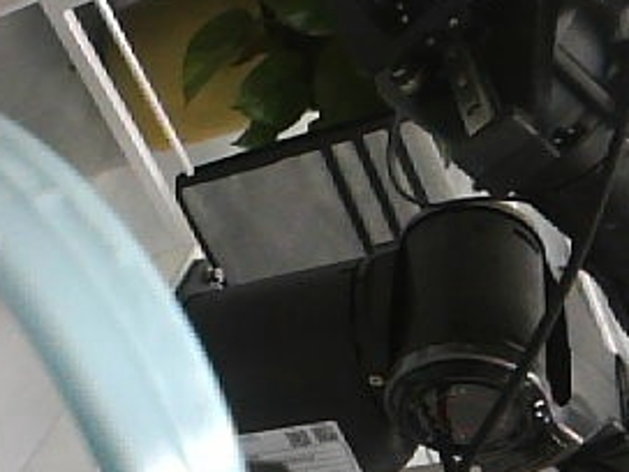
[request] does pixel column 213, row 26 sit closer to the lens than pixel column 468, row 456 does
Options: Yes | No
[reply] No
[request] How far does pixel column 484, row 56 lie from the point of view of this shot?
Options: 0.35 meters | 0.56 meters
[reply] 0.35 meters
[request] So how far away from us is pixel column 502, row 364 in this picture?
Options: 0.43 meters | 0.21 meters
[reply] 0.43 meters
